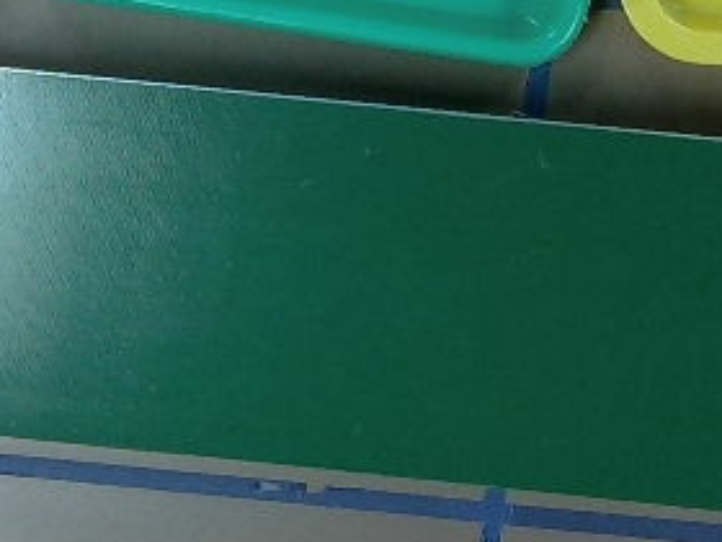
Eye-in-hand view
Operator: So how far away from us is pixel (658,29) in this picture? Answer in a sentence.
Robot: Pixel (658,29) sits about 20.0 inches away.
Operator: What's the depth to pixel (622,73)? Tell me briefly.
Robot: Around 21.3 inches.
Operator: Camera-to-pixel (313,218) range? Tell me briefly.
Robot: Depth: 18.9 inches.
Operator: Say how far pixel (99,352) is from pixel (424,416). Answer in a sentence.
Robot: They're about 5.3 inches apart.
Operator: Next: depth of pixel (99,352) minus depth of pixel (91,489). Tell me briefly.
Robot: -3.2 inches, approximately.
